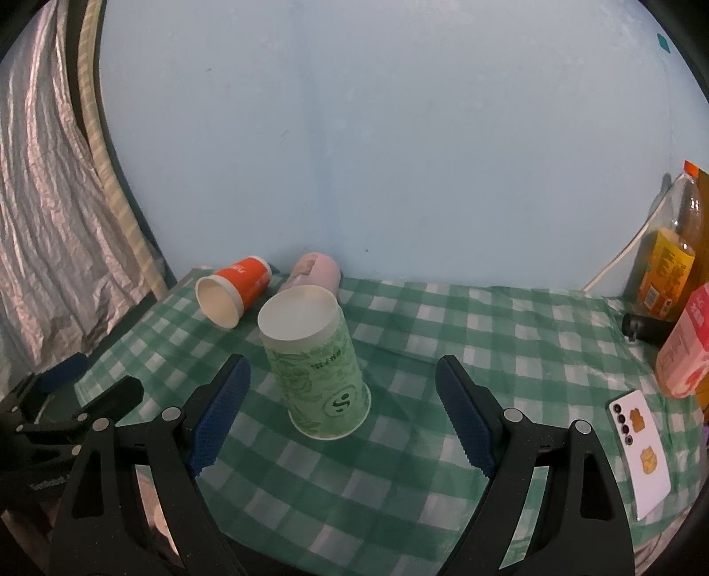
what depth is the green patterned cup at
7.1 inches
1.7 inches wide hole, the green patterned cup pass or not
nope
